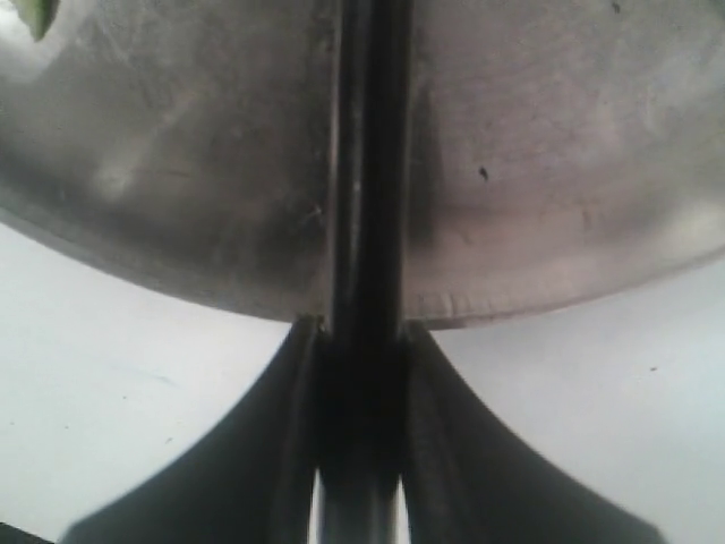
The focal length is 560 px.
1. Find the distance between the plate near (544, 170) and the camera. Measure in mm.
approximately 130 millimeters
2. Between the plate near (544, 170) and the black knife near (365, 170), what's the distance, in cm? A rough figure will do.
approximately 5 centimeters
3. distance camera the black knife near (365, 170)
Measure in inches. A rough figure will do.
approximately 4 inches
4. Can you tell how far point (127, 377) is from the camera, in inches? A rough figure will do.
approximately 6 inches
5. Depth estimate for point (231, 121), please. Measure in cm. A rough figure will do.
approximately 13 centimeters
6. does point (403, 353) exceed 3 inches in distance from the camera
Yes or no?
yes
